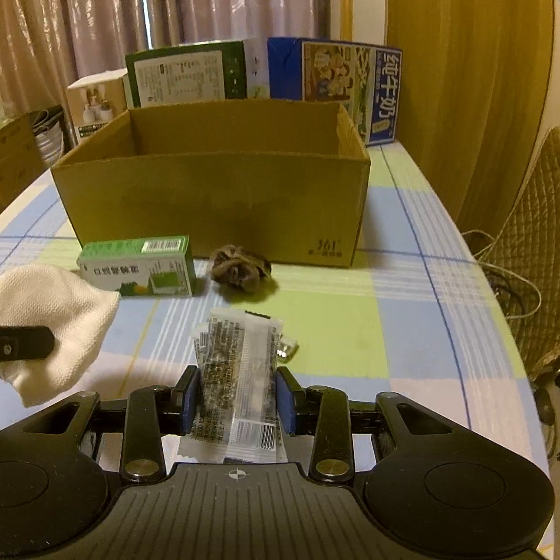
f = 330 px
How broad is the green box at column 159, row 265, in cm? Round it.
Answer: 6 centimeters
which is deeper the cardboard box at column 357, row 74 or the green box at column 159, row 265
Answer: The cardboard box
Checking: how far is the cloth at column 33, row 294 from my camera right now, in cm? Round it.
Answer: 16 centimeters
